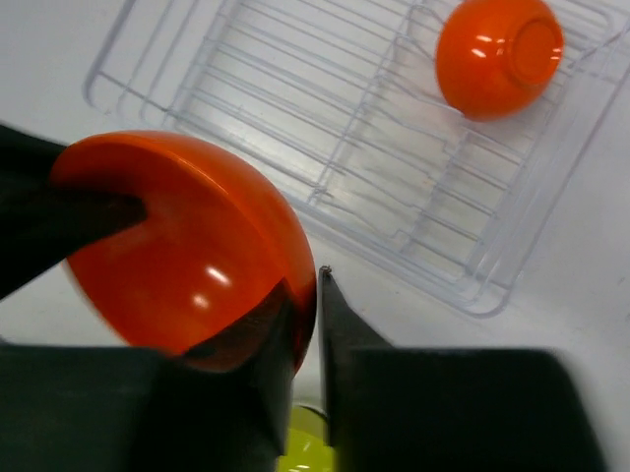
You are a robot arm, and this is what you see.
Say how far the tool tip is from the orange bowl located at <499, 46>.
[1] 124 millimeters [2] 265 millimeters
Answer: 2
